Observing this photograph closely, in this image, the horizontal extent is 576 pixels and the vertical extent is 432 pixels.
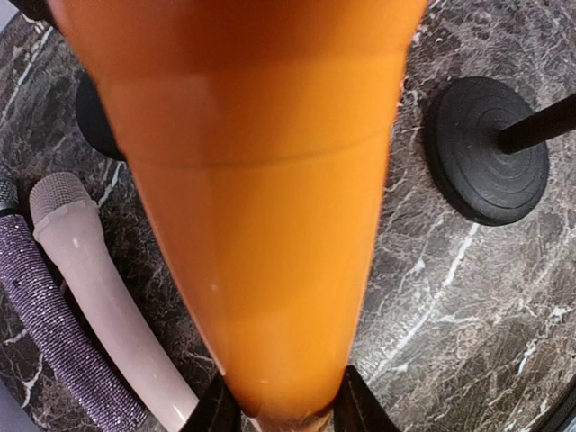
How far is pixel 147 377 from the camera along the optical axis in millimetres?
88

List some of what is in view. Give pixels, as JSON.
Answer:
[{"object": "orange microphone", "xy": [270, 225]}]

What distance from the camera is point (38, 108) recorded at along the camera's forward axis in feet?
0.668

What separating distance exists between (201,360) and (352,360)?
0.330ft

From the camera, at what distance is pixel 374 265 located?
7.34 inches

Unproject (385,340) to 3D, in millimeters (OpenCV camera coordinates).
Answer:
(69, 81, 184)

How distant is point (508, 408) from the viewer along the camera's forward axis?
174 mm

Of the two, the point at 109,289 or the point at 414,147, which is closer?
the point at 109,289

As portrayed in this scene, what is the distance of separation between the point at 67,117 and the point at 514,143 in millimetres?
325

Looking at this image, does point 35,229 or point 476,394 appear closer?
point 476,394

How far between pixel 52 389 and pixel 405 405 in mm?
292

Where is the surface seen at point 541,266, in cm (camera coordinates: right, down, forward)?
(20.4, 3.9, 18.0)

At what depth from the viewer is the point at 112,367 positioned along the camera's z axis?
0.605 feet

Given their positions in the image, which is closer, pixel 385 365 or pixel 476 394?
pixel 476 394

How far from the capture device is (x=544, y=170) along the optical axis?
6.60 inches

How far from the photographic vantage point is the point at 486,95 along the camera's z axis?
0.173 metres

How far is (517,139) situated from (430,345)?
14.5 cm

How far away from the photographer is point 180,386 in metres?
0.169
